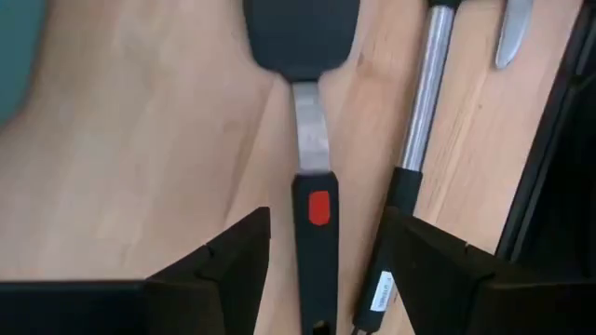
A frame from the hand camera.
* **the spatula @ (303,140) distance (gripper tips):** 86 millimetres
